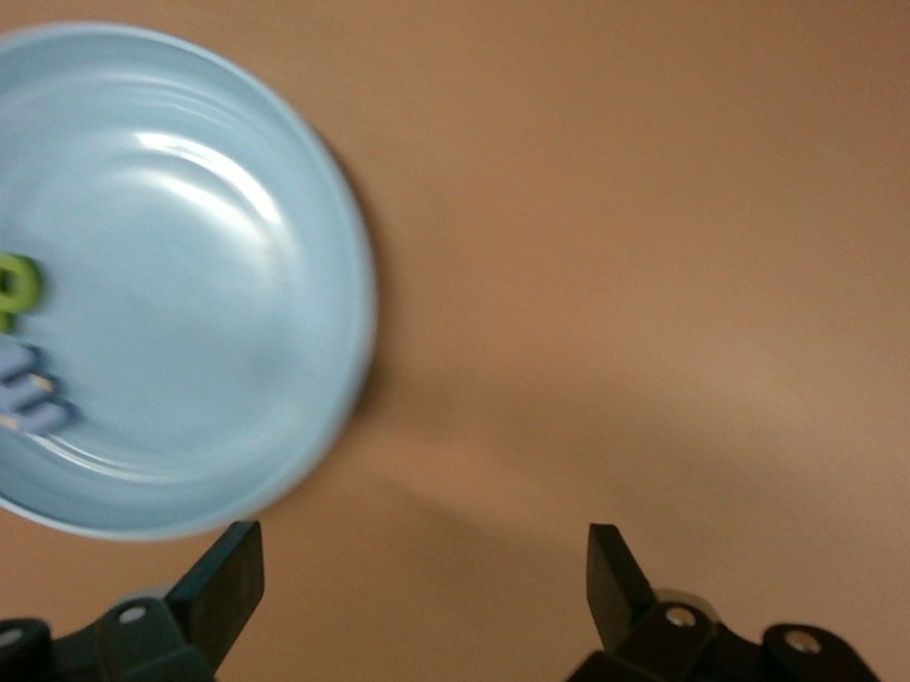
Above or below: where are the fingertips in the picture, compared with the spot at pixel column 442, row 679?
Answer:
above
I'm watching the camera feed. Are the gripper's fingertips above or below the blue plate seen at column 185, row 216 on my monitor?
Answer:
below
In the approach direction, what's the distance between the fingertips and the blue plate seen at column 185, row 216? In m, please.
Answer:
0.076
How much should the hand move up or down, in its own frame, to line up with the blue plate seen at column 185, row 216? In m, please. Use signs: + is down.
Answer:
-0.111
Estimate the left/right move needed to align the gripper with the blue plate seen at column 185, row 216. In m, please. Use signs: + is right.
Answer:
-0.105
